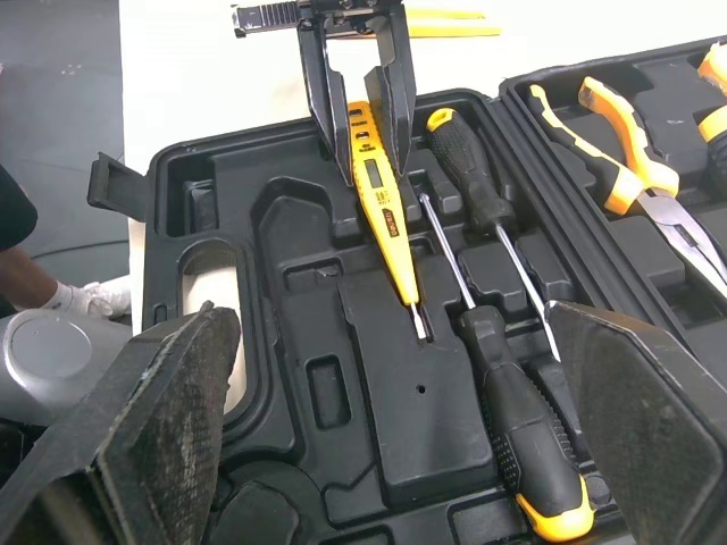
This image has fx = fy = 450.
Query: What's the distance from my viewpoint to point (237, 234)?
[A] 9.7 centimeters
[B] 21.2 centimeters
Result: [B]
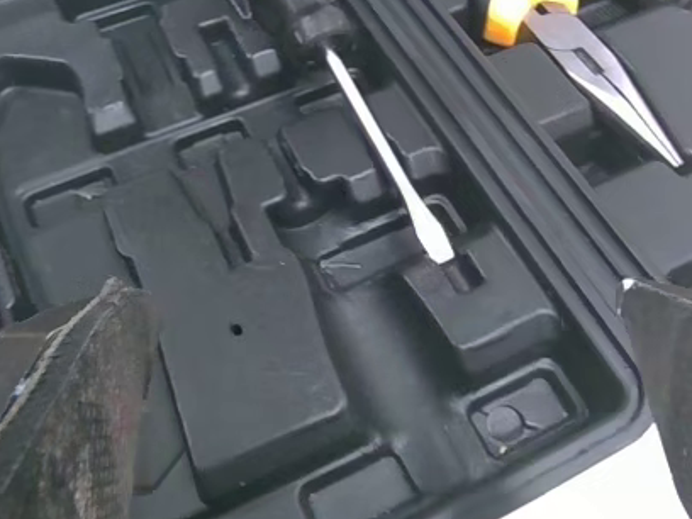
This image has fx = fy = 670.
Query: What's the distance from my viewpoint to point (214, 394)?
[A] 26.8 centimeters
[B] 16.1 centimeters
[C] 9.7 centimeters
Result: [B]
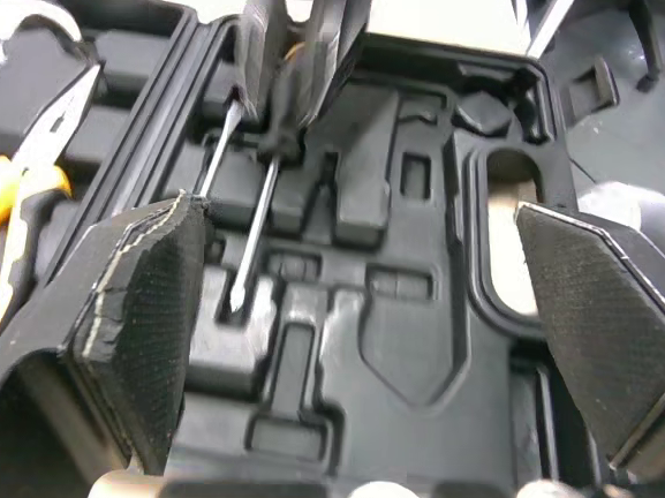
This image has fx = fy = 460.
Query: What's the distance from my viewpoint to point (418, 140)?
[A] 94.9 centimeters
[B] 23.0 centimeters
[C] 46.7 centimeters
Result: [B]
